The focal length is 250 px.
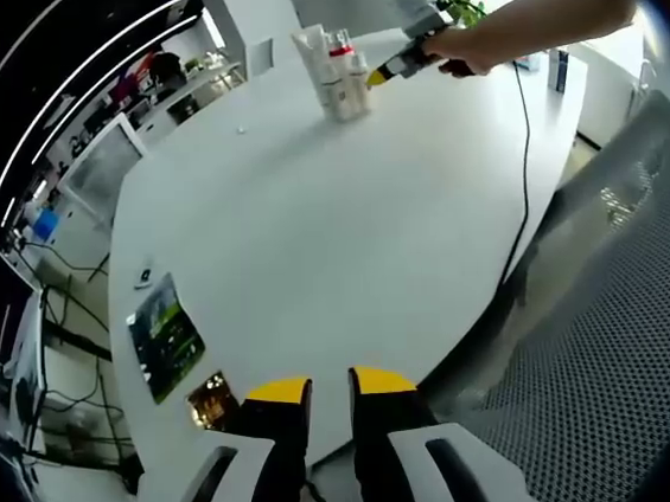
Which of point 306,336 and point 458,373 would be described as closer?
point 458,373

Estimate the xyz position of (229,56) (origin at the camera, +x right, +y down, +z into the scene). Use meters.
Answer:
(-1.292, -2.432, 2.216)

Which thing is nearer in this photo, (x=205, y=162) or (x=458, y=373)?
(x=458, y=373)

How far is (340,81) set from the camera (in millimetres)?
346

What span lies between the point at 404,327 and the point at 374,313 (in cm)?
3.0

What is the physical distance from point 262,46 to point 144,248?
1.706m

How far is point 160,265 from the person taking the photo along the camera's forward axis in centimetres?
33.0

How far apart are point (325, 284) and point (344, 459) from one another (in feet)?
0.537

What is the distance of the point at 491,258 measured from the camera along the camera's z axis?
20.8cm

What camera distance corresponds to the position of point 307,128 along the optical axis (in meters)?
0.424

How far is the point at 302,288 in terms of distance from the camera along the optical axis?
0.244m

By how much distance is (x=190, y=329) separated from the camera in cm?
24.9

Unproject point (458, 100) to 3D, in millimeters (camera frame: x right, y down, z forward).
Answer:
(238, -291, 378)

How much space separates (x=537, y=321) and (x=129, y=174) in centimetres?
119.7

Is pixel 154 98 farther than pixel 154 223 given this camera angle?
Yes

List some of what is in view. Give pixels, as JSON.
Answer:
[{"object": "mesh chair", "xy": [623, 362]}, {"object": "black cable", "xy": [527, 148]}]

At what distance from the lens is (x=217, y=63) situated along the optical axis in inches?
132.37

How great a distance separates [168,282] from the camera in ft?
0.993
